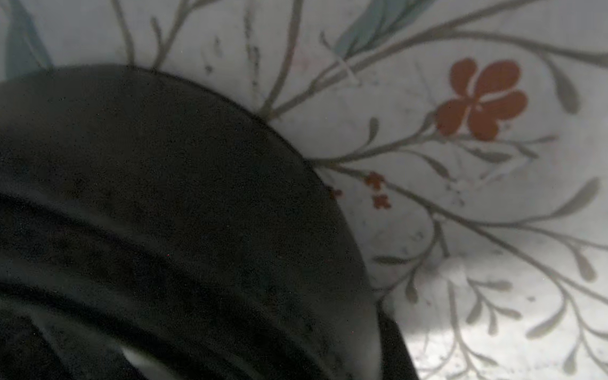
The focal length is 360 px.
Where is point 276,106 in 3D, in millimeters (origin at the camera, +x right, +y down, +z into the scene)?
(-5, -16, 72)

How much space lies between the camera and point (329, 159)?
0.246 ft

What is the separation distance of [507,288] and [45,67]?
11.1 cm

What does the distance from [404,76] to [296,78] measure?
20 mm

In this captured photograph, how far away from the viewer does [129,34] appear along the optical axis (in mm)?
72

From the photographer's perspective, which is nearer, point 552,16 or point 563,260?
point 552,16

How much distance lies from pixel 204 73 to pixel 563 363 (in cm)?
10.8

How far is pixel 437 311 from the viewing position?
90mm

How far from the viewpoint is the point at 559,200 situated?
0.217 ft

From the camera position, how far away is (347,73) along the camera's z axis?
64 millimetres

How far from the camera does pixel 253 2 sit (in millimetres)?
62

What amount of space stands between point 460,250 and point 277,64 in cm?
5.5

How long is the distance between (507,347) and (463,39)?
2.96 inches

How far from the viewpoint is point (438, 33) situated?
56 mm

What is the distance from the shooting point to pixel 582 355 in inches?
3.40

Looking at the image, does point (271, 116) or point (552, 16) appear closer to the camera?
point (552, 16)

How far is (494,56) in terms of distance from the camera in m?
0.06

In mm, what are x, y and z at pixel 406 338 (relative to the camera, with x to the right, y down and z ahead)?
(28, 36, 98)

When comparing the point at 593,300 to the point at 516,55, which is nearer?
the point at 516,55

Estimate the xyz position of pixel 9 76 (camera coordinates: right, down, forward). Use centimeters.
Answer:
(-6.2, -2.4, 8.5)
